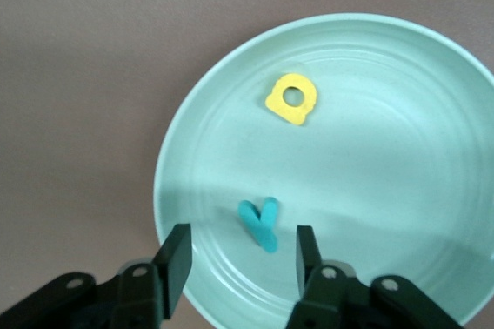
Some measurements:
[request] In the tool frame, what's the up-or-down component of the offset to the green plate at <439, 172> from the tool axis?
[reply] Up by 27 mm
[request] For alignment with the green plate at <439, 172>, what lateral step should the arm take?
[reply] Right by 110 mm
[request] How far ahead of the fingertips is the green plate at <439, 172>, measured along the gripper's pointing direction?
[reply] Roughly 30 mm
